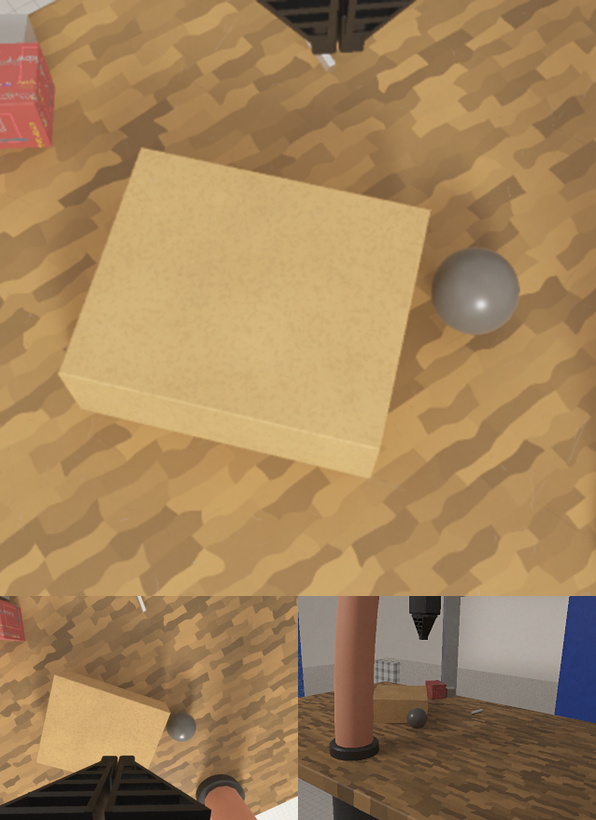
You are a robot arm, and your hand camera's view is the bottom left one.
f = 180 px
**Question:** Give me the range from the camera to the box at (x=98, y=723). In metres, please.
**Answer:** ~0.248 metres.

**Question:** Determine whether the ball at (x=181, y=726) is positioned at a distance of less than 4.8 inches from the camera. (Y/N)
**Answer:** N.

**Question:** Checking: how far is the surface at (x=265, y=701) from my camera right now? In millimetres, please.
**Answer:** ~313 millimetres.

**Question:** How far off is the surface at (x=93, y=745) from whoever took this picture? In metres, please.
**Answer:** ~0.257 metres.

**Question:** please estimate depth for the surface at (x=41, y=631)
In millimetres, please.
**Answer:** ~266 millimetres.

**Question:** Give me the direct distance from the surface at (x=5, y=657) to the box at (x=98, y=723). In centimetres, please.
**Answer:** ~17.9 centimetres.

